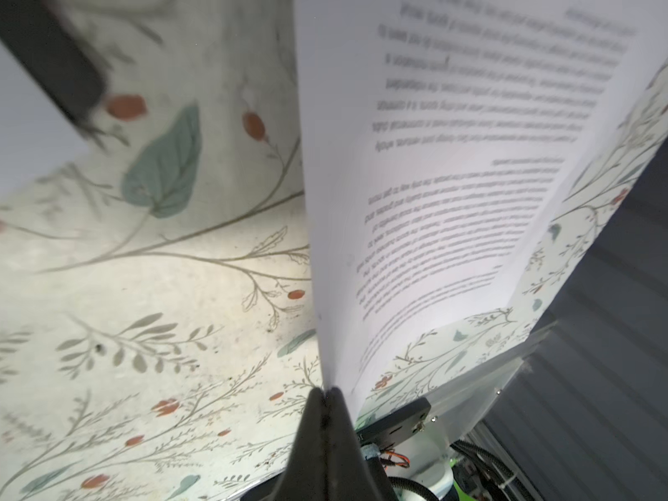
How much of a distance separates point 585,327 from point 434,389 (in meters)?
0.215

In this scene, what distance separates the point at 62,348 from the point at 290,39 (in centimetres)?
11.7

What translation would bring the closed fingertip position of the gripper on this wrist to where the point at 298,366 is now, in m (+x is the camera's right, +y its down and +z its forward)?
(-0.018, 0.014, 0.068)

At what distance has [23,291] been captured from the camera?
78 millimetres

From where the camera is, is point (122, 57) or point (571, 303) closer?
point (122, 57)

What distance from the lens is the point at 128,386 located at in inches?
4.54

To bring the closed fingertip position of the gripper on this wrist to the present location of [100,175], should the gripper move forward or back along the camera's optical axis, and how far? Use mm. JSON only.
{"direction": "back", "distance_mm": 24}

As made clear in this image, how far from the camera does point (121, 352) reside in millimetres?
105

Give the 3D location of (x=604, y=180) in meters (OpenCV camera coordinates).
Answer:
(0.190, -0.046, 0.199)

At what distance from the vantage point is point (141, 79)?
2.53 inches

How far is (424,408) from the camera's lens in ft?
0.979

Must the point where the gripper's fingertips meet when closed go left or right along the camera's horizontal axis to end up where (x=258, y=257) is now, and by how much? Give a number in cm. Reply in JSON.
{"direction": "left", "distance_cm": 2.7}

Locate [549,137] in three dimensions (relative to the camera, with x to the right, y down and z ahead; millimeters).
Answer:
(108, -53, 141)

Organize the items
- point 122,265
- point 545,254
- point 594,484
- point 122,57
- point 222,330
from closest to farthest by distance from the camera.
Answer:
point 122,57 < point 122,265 < point 222,330 < point 545,254 < point 594,484

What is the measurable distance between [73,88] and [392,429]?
0.325m

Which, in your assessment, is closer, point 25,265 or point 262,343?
point 25,265

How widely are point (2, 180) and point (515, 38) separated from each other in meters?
0.156

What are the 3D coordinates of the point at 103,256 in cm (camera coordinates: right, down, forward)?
(-6.9, 0.2, 8.3)

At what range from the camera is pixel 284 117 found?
8.3cm

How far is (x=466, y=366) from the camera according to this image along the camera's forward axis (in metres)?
0.303

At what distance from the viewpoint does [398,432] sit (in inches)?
12.05

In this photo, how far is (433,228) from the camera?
5.47 inches

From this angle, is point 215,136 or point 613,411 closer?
point 215,136

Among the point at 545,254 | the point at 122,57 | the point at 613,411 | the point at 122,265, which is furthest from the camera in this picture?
the point at 613,411

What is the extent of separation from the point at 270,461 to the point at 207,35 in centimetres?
25.4

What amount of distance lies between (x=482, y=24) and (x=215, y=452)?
0.241m

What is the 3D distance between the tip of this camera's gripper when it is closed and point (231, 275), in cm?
5.5
